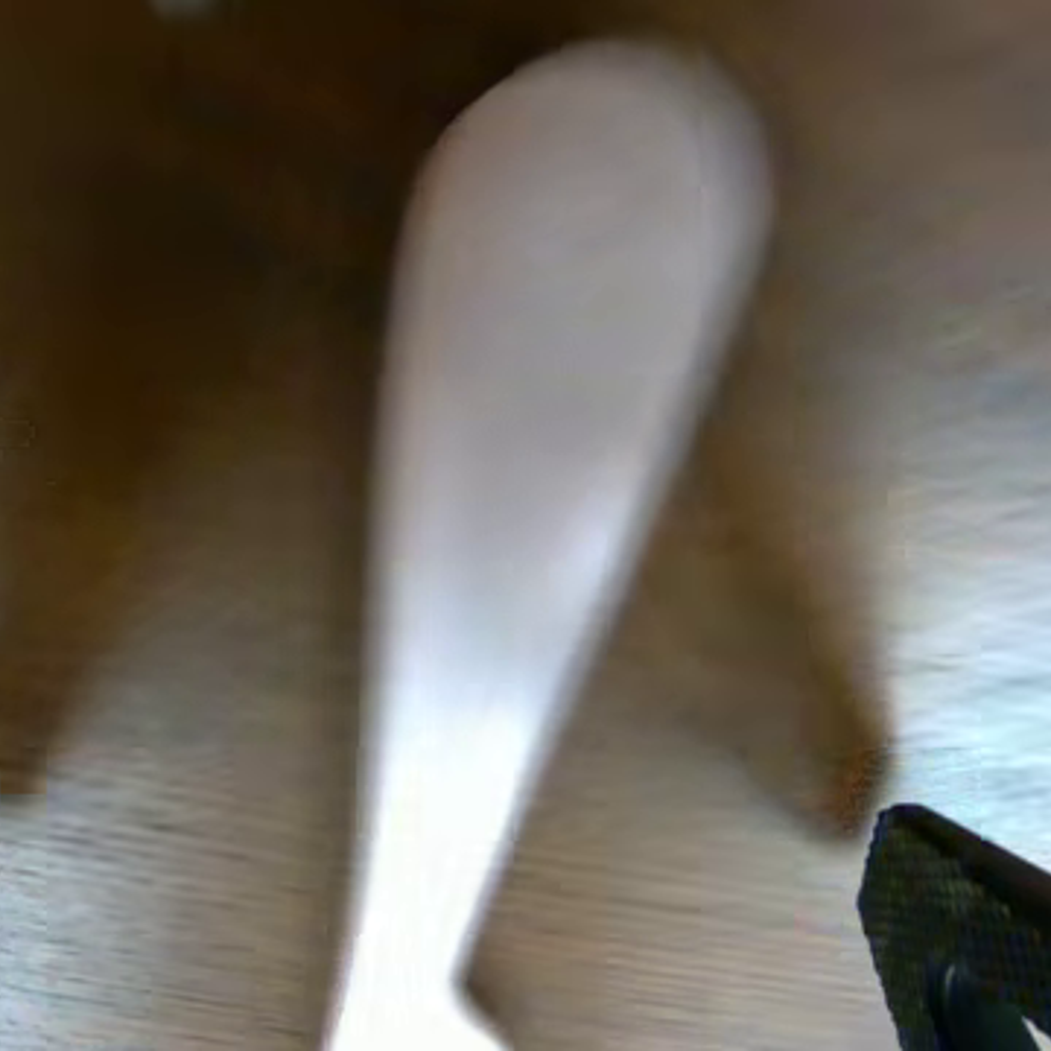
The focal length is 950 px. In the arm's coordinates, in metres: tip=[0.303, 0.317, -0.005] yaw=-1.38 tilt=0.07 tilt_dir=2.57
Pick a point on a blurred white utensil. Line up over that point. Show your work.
Blurred white utensil: pixel (553, 439)
Spot straight below the gripper: (416, 839)
Offset right in the image: about 0.010 m
Offset up in the image: about 0.046 m
Image right, in the arm's axes = (cos(yaw), sin(yaw)) = (cos(-1.38), sin(-1.38)) = (0.190, -0.982)
Image up, in the arm's axes = (-sin(yaw), cos(yaw)) = (0.982, 0.190)
Move = offset right * image right + offset up * image up = 0.010 * (0.190, -0.982) + 0.046 * (0.982, 0.190) = (0.047, -0.001) m
Goal = tip + move = (0.303, 0.317) + (0.047, -0.001) = (0.350, 0.316) m
Length of the move = sqrt(0.047^2 + (-0.001)^2) = 0.047 m
Already lined up (within 0.02 m)? 0.047 >= 0.02, so no
